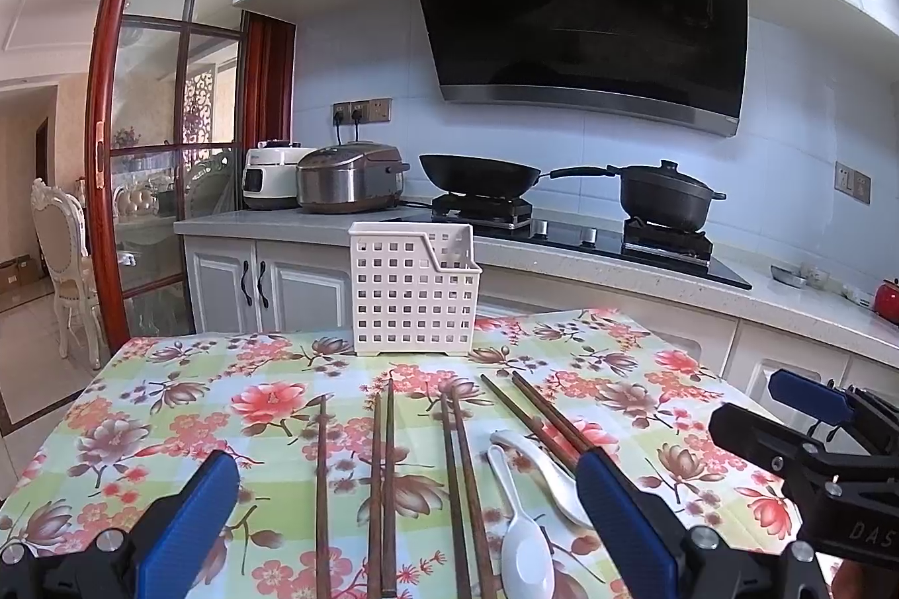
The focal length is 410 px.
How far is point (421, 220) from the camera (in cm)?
93.0
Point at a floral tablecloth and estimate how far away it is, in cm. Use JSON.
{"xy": [198, 407], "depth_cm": 35.9}
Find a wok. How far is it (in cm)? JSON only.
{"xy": [479, 170], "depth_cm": 84.4}
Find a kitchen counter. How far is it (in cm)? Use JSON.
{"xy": [642, 279], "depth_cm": 58.6}
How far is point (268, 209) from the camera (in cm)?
130.6
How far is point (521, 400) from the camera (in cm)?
39.5
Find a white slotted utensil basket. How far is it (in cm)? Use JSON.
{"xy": [412, 292], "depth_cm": 44.7}
